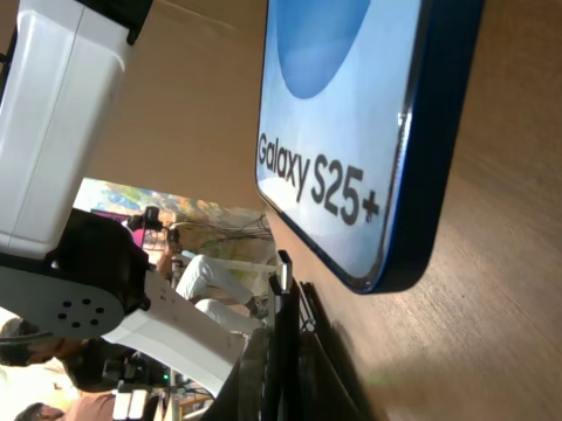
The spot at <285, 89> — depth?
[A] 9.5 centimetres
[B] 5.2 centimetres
[A]
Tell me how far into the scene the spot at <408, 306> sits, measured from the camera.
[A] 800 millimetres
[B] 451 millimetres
[B]
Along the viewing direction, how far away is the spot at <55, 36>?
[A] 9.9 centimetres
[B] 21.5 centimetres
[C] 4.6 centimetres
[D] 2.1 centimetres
[B]
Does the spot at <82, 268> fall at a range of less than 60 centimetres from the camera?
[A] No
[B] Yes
[B]
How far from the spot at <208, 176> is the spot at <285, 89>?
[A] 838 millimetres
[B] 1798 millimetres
[A]
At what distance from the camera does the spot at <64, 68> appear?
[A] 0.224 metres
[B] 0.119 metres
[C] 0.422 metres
[A]
